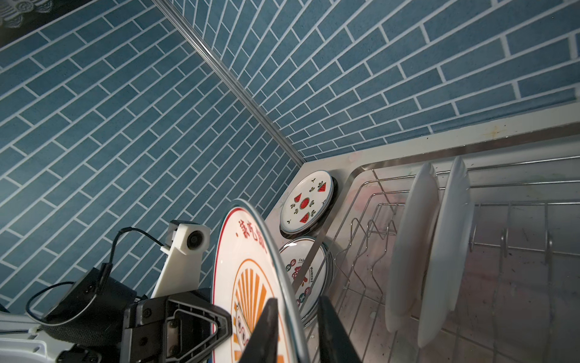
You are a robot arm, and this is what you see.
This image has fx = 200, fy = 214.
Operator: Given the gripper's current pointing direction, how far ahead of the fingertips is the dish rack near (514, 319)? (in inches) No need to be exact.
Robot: Around 3 inches to go.
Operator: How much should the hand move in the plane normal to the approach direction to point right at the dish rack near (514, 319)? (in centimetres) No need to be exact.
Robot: Move 24 centimetres right and 12 centimetres down.
